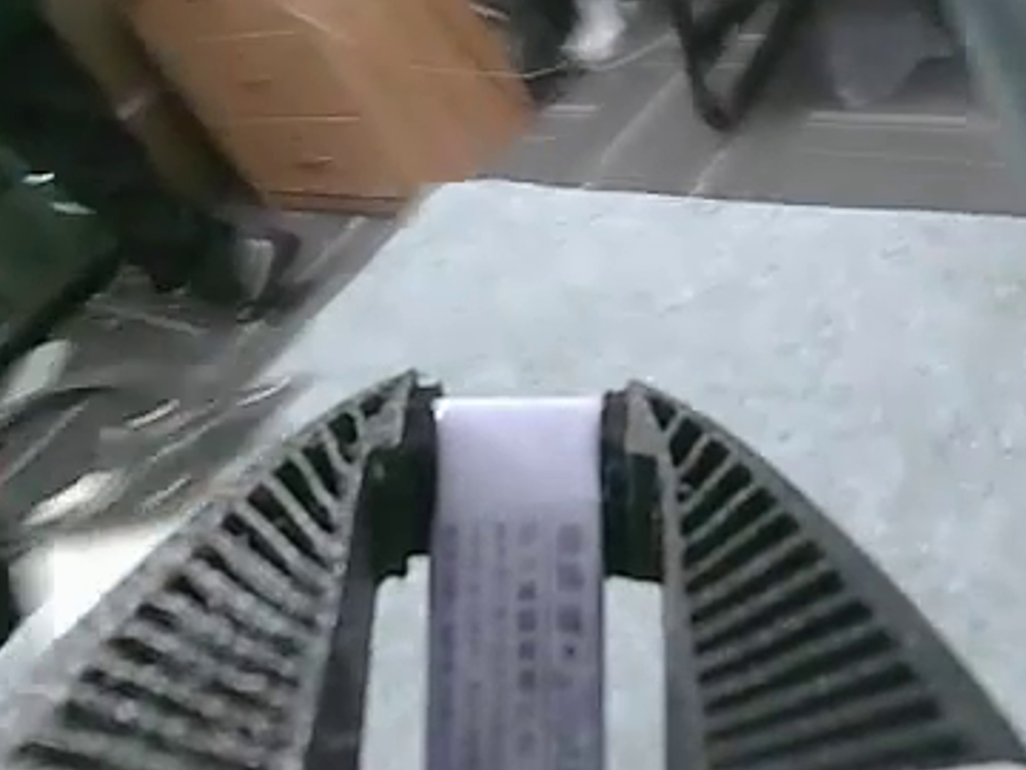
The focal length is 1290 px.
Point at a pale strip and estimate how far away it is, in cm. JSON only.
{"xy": [514, 654], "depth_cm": 12.0}
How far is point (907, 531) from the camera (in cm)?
46.1
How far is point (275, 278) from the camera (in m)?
2.290
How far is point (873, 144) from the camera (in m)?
1.822
